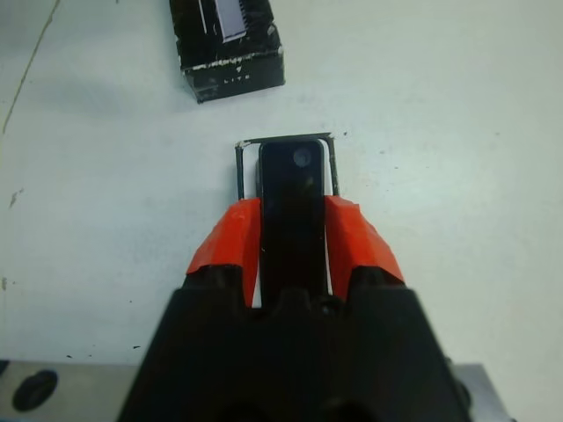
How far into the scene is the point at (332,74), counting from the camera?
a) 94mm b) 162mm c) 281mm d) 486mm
b)
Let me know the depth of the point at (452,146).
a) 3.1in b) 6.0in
b)
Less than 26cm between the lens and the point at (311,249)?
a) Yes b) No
a)
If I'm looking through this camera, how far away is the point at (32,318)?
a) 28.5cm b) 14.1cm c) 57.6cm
b)
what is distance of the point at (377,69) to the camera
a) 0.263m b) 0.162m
b)
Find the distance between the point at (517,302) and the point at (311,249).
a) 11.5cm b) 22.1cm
a)
